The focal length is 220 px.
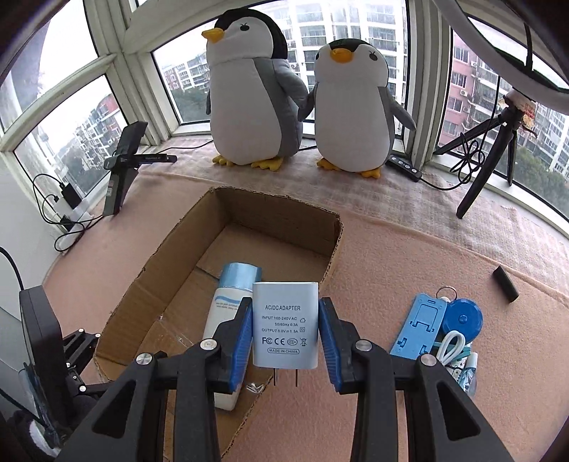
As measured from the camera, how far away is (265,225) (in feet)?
0.850

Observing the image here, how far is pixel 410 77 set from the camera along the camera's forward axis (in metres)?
0.229

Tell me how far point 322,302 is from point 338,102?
0.868 feet

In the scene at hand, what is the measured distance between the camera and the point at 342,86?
0.731 ft

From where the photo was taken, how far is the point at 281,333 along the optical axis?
0.102m

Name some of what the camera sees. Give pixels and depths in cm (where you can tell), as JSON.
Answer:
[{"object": "white cable", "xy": [450, 347]}, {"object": "black stand", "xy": [123, 167], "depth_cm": 35.9}, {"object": "small blue bottle", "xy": [466, 377]}, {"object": "black cylinder", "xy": [505, 284]}, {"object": "tripod", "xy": [497, 147]}, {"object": "blue phone stand", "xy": [420, 325], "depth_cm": 17.3}]

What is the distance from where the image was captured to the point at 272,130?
1.037ft

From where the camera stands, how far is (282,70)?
25.5 cm

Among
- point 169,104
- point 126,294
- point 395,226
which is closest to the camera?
point 126,294

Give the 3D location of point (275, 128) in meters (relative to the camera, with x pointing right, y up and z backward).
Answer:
(-0.017, 0.189, -0.313)

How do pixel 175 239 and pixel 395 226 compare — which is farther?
pixel 395 226

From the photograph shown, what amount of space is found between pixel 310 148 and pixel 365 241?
0.233 metres

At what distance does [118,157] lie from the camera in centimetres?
32.8

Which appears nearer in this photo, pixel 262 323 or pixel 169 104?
pixel 262 323

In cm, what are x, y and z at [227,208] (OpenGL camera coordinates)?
(-7.5, 5.0, -27.5)

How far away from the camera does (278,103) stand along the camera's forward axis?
288 mm

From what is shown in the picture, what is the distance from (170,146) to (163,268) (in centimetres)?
48.5

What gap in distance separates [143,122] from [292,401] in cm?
55.6
